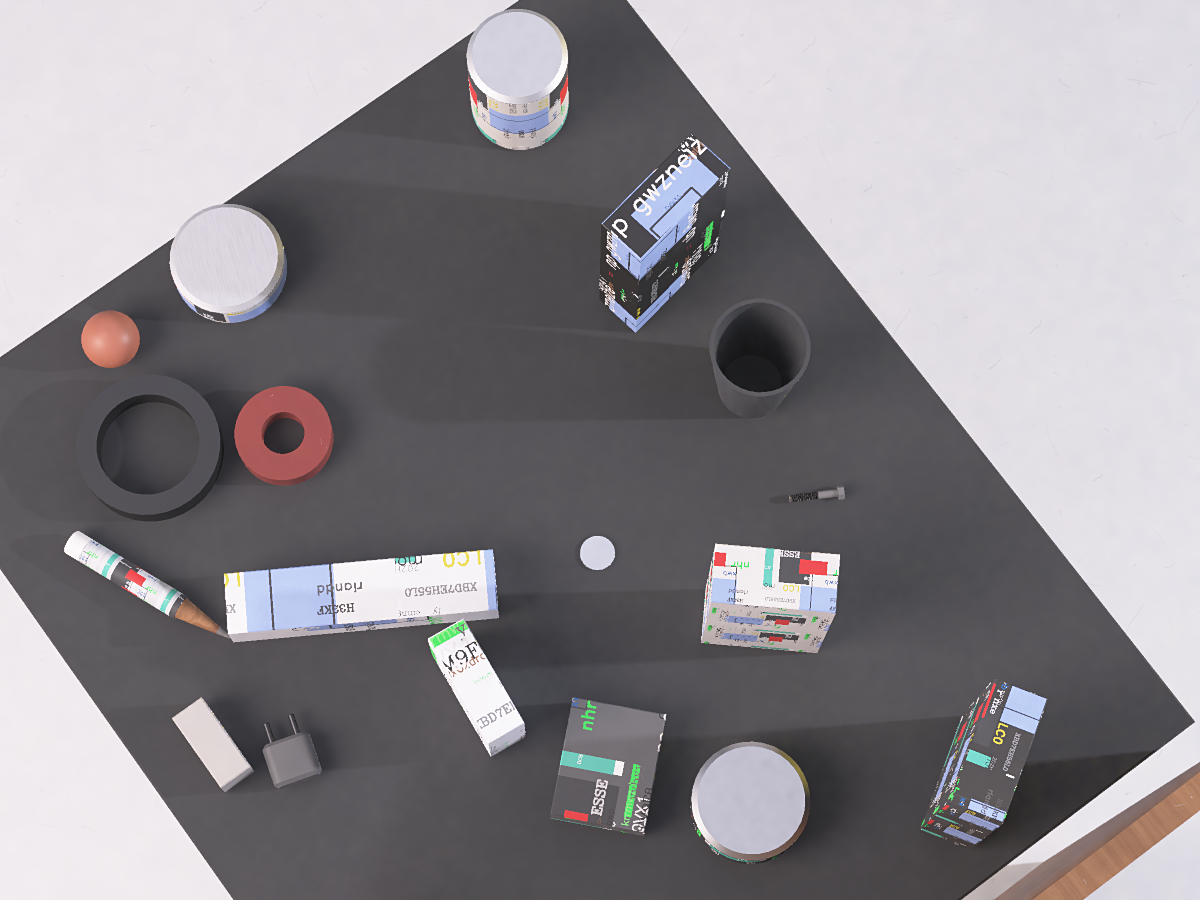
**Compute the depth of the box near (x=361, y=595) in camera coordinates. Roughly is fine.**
7 feet.

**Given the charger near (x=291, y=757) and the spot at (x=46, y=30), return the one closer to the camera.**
The charger near (x=291, y=757).

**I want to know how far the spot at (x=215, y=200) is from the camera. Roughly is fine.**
11 feet.

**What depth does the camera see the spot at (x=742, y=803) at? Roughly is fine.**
7 feet.

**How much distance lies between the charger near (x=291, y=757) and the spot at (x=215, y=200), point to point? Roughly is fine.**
4 feet.

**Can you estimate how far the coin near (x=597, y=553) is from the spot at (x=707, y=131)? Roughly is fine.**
1 foot.

